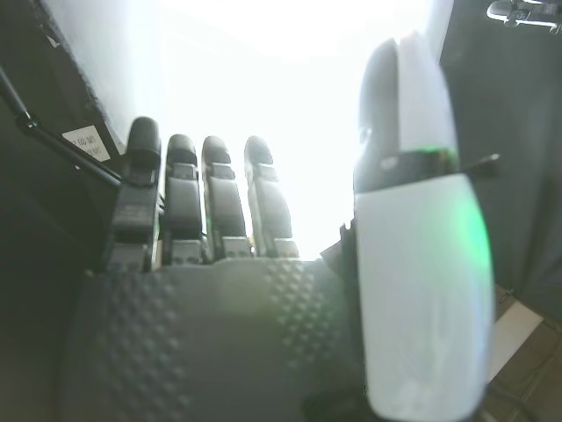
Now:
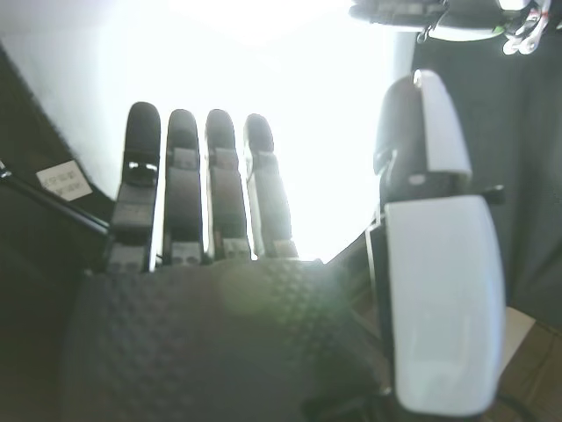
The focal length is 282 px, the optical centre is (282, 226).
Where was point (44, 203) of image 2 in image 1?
[68, 156]
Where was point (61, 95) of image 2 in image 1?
[91, 43]
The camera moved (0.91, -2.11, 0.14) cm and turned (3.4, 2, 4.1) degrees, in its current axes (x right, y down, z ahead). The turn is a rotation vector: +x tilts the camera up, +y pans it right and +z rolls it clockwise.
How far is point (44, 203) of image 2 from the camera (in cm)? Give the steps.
Same point in image 1: (68, 156)
Lens distortion: too large to triangulate
Estimated depth ≈ 35.9 cm
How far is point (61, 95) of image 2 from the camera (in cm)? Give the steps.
Same point in image 1: (91, 43)
Lens distortion: too large to triangulate
Estimated depth ≈ 27.1 cm
